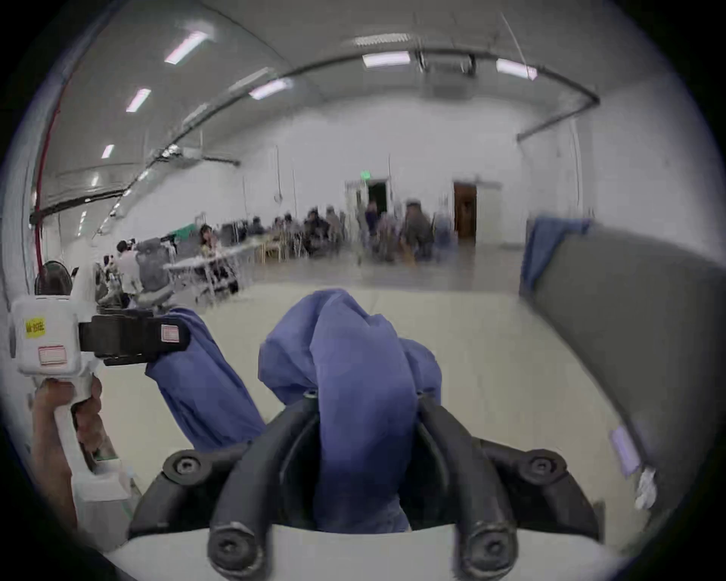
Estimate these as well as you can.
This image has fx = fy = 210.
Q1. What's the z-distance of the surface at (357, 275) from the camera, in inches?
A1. That's 145.4 in.

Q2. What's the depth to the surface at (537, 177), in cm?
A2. Approximately 503.7 cm.

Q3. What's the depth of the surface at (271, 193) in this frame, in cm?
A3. I'd estimate 736.6 cm.

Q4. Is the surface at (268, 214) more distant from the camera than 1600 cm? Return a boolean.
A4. false

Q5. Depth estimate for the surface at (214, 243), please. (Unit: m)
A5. About 2.243 m from the camera.

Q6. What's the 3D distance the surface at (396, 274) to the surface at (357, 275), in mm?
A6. That's roughly 663 mm.

